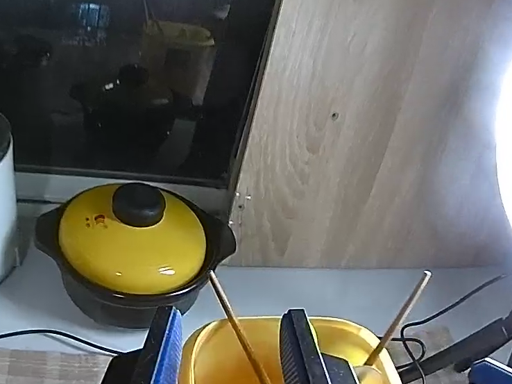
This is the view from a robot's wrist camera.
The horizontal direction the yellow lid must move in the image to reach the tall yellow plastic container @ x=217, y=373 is right.
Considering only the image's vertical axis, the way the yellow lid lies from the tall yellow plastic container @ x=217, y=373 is up.
